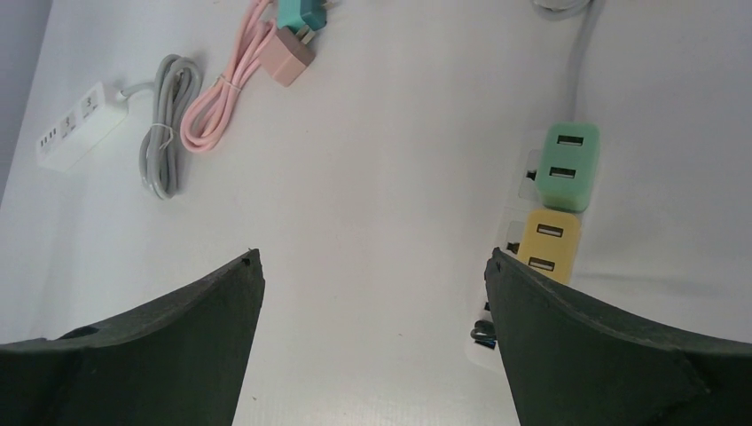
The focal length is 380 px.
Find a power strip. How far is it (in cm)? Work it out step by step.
Location: (97, 113)
Opposite edges: (65, 114), (94, 145)
Apparent size = √((94 - 65)² + (145 - 114)²) = 42 px
Real size ≈ 5.6 cm
Depth = focal length × real size / apparent size = 380 × 5.6 / 42 = 50.7 cm
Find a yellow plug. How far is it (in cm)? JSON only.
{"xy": [549, 241], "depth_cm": 19.6}
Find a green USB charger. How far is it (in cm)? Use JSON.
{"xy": [565, 177], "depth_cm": 20.0}
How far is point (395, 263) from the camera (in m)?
0.309
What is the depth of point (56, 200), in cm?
55.8
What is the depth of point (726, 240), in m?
0.222
